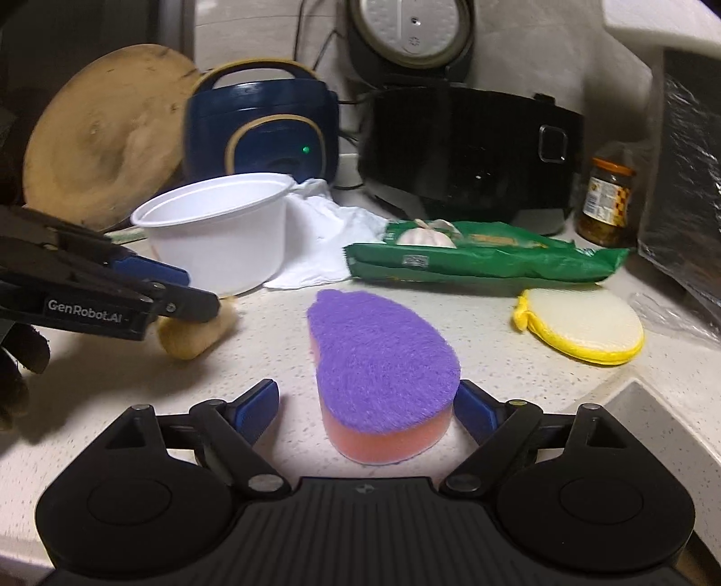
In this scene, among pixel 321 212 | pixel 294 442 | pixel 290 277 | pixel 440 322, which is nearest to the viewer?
pixel 294 442

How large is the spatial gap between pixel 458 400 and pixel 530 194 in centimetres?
29.0

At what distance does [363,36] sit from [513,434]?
0.58 m

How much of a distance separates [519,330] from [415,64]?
0.51 metres

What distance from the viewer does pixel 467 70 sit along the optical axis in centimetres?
50.8

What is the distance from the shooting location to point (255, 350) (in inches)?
8.22

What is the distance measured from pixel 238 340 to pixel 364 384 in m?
0.12

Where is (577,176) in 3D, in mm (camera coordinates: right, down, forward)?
(269, -162, 342)

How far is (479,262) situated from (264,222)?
164mm

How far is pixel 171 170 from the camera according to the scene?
0.43m

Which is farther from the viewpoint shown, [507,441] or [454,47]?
[454,47]

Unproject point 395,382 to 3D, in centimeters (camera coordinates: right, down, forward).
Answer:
(1.2, 3.0, 12.8)

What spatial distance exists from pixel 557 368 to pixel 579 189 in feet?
1.01

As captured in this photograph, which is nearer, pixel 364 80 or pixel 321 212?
pixel 321 212

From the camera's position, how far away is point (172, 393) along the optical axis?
173 mm

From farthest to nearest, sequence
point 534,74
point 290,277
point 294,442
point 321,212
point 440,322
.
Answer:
point 534,74
point 321,212
point 290,277
point 440,322
point 294,442

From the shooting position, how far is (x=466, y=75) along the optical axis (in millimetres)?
514

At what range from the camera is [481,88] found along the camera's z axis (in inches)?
22.73

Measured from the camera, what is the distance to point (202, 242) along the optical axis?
0.22 meters

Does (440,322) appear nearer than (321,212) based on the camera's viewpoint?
Yes

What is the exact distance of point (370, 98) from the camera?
416mm

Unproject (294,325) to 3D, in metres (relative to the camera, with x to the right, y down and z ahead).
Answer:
(-0.049, 0.014, 0.233)

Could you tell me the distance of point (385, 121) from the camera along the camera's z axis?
383 mm
